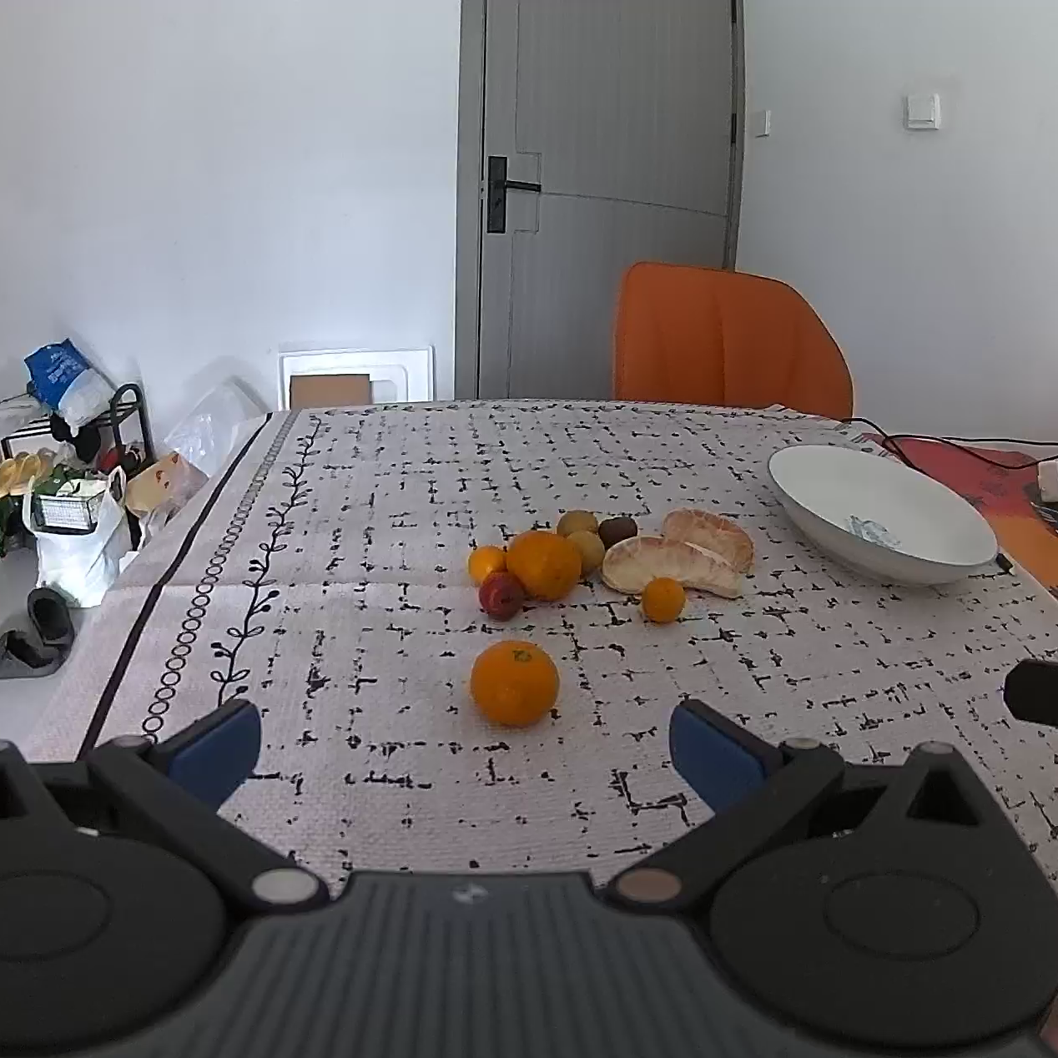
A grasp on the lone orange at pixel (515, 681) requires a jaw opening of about 4 centimeters.
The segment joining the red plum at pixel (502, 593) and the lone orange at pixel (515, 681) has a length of 8 centimeters.
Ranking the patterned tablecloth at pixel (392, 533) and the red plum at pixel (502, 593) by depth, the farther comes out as the patterned tablecloth.
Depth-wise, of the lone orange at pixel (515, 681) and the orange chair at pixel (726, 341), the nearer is the lone orange.
